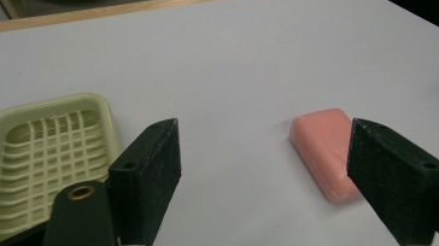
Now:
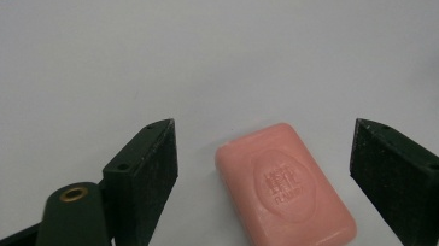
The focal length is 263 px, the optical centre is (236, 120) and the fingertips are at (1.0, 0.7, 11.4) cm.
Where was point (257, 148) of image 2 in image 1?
[321, 122]
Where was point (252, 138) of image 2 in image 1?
[317, 115]
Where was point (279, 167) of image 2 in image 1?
[336, 134]
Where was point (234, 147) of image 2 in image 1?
[306, 119]
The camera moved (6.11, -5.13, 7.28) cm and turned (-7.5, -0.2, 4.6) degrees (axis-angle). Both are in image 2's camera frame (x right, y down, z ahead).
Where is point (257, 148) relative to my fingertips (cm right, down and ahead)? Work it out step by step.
Same point in image 1: (321, 122)
Lens distortion: small
Without the rotation = (321, 122) rotated by (7.5, 0.2, -4.6) degrees = (321, 80)
Shift in y = 80 - 148 = -68 px
Pixels from centre = 80 - 120 = -40 px
Depth = (focal length · move down - pixels from centre · move ahead) / shift = (263 · (-5.13) - (-40) · 7.28) / (-68) = (-1349.19 - (-291.2)) / (-68) = -1057.99 / (-68) = 15.6 cm
Right of the camera = (x - centre x) · depth / focal length = (257 - 236) · 15.6 / 263 = 1.2 cm
Down from the camera = (y - centre y) · depth / focal length = (148 - 120) · 15.6 / 263 = 1.7 cm
From the fingertips = (right, down, depth) - fingertips = (1.2, 1.7, 15.6) - (1.0, 0.7, 11.4) = (0.2, 1.0, 4.2) cm
Between the fingers? no
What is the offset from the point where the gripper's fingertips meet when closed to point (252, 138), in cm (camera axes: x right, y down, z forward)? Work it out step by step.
Same point in image 1: (317, 115)
Lens distortion: small
Without the rotation = (317, 115) rotated by (7.5, 0.2, -4.6) degrees = (317, 74)
Shift in x = 317 - 252 = 65 px
Pixels from centre = 317 - 236 = 81 px
Depth = (focal length · move right - pixels from centre · move ahead) / shift = (263 · 6.11 - 81 · 7.28) / 65 = (1606.93 - 589.68) / 65 = 1017.25 / 65 = 15.7 cm
Right of the camera = (x - centre x) · depth / focal length = (252 - 236) · 15.7 / 263 = 1.0 cm
Down from the camera = (y - centre y) · depth / focal length = (138 - 120) · 15.7 / 263 = 1.1 cm
From the fingertips = (right, down, depth) - fingertips = (1.0, 1.1, 15.7) - (1.0, 0.7, 11.4) = (0.0, 0.4, 4.3) cm
Between the fingers? no
